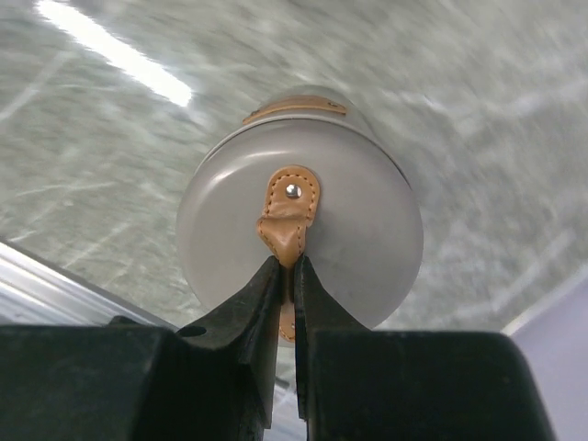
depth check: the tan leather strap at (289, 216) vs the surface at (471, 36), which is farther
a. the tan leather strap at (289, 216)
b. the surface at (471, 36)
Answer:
b
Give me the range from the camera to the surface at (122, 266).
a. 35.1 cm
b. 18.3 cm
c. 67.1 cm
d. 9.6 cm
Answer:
a
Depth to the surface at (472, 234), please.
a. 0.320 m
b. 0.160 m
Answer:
a
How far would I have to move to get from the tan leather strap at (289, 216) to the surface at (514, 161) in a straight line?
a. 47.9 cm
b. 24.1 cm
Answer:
b
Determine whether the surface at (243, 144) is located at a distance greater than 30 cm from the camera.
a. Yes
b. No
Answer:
b
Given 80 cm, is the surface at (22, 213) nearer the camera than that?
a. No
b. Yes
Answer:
b
